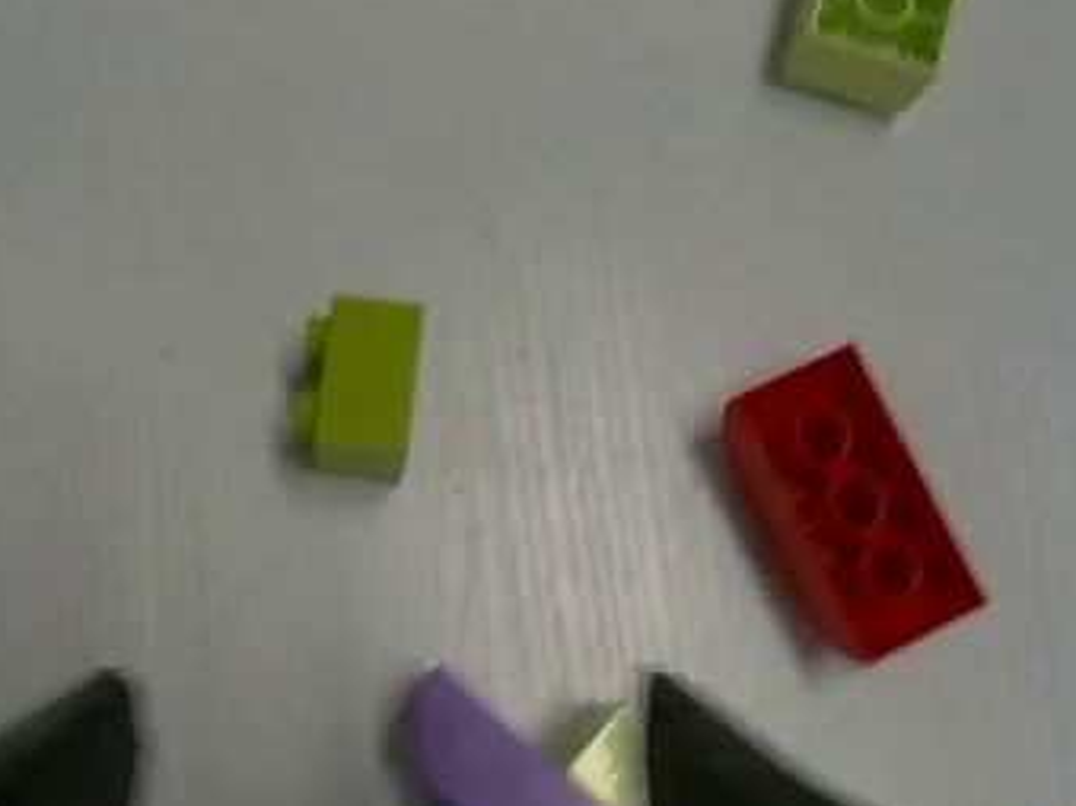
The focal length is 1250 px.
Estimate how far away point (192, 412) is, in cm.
27.8
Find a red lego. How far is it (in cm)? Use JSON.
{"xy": [854, 527], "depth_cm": 26.6}
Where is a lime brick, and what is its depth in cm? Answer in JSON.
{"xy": [873, 17], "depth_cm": 29.2}
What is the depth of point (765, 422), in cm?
27.1
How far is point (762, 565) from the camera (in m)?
0.283
